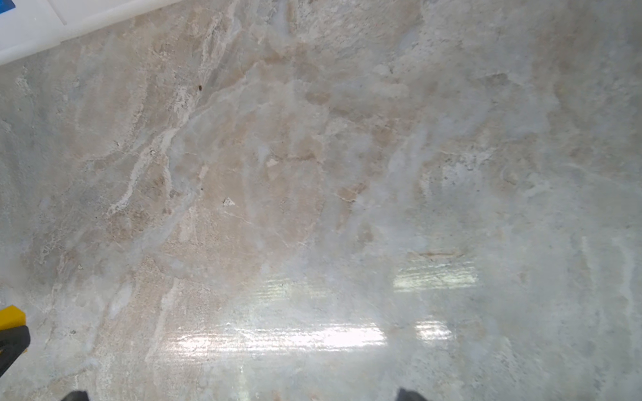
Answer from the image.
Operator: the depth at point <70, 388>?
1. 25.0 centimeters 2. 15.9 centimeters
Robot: 1.
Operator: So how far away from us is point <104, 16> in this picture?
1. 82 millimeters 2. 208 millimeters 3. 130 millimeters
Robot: 2.
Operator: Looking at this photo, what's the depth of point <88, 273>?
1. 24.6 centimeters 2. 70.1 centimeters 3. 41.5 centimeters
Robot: 1.
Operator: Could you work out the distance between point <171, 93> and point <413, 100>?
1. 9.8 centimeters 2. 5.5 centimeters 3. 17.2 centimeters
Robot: 3.
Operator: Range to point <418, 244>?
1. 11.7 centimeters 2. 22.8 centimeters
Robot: 2.
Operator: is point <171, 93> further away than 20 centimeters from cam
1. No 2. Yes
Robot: 2.
